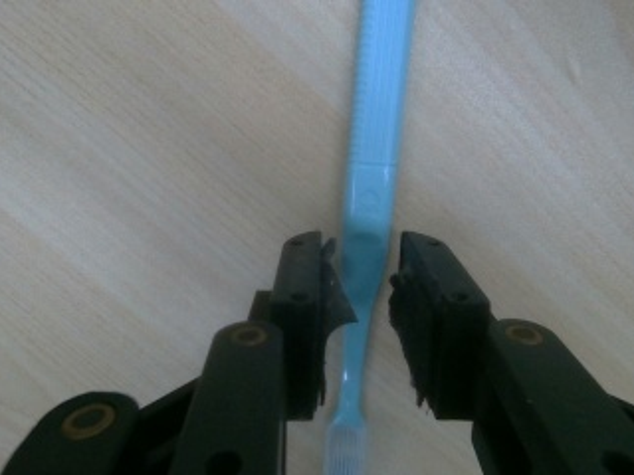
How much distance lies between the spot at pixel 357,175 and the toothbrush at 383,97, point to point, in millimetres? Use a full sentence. The 3D distance between the spot at pixel 357,175 and the toothbrush at 383,97 comes to 20 mm.
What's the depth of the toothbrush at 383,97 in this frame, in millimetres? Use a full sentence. Relative to the camera, the toothbrush at 383,97 sits at a depth of 105 mm.
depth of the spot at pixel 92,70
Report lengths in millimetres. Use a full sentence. Relative to the camera, the spot at pixel 92,70 sits at a depth of 115 mm.
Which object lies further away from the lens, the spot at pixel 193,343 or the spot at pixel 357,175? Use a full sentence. Measured from the camera, the farther of the spot at pixel 193,343 and the spot at pixel 357,175 is the spot at pixel 193,343.
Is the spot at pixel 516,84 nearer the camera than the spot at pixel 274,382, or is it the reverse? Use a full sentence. Between the spot at pixel 516,84 and the spot at pixel 274,382, the one more in the foreground is the spot at pixel 274,382.
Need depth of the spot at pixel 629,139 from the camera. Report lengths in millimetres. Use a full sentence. The spot at pixel 629,139 lies at roughly 111 mm from the camera.
